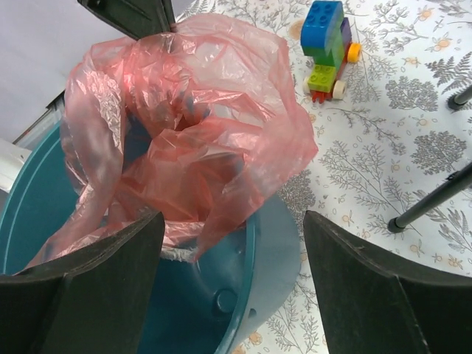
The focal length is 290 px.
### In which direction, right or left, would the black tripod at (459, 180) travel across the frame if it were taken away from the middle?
Right

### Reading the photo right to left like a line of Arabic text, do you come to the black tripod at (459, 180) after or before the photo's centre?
Before

